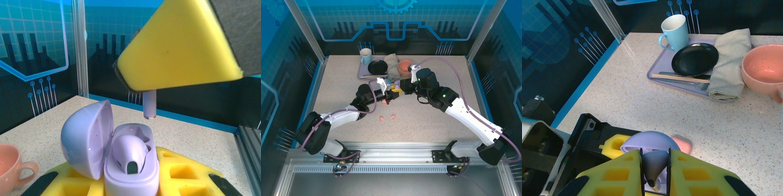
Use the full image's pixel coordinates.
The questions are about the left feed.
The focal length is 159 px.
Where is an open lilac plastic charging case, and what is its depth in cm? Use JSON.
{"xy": [134, 179], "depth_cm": 5.7}
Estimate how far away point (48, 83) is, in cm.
64.4
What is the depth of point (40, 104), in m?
0.62
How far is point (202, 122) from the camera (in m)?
0.66
